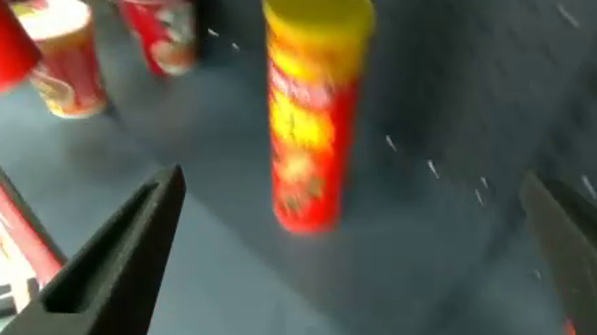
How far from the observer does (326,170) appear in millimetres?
397

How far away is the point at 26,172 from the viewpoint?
495 millimetres

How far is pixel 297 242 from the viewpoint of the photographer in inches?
16.84

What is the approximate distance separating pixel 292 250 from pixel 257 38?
26.5cm

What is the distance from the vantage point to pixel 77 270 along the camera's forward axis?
0.084 meters

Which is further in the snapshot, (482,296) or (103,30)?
(103,30)

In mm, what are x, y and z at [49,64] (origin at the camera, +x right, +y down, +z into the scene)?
(-263, -109, 491)

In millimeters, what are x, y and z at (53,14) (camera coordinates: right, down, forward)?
(-262, -164, 500)

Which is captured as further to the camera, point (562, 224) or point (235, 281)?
point (235, 281)

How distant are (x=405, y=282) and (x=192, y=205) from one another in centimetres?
22.6

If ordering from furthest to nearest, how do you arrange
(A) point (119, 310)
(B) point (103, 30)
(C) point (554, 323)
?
(B) point (103, 30) → (C) point (554, 323) → (A) point (119, 310)

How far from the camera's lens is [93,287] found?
84mm

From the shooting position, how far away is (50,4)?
51.2 centimetres

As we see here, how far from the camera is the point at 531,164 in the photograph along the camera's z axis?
0.369m

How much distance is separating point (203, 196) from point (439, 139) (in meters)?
0.247

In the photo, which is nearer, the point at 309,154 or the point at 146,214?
the point at 146,214

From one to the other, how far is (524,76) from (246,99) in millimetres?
339

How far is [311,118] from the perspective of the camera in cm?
35.5

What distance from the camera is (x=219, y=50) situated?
608 millimetres

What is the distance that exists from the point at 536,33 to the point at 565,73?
3.6 cm

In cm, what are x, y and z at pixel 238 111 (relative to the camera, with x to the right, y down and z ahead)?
(-7.4, -6.9, 56.3)

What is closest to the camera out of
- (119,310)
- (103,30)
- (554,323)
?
(119,310)

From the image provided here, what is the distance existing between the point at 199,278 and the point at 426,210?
0.775 feet
